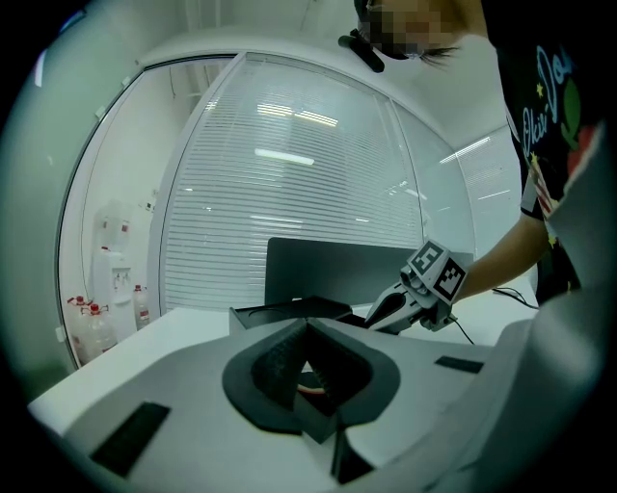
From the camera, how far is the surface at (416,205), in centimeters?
Around 73.3cm
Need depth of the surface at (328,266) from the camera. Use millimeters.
Around 512mm
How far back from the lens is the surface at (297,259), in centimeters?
Around 48.1cm
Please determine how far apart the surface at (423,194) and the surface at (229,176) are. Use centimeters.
Around 109.2cm
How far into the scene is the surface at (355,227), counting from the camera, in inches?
Around 23.8in
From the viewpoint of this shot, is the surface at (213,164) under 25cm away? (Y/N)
N
